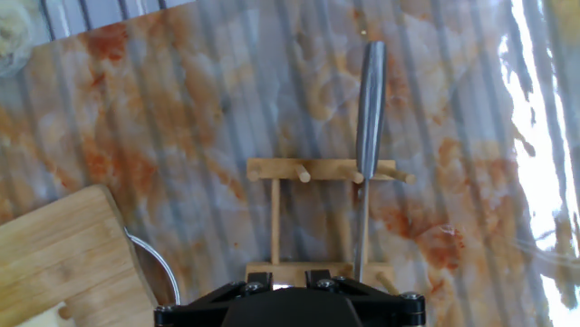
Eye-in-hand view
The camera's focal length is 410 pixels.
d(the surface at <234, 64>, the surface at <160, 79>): 3 inches
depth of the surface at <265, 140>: 17 inches
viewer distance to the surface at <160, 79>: 17 inches
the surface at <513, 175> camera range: 18 inches
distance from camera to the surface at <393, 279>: 18 inches
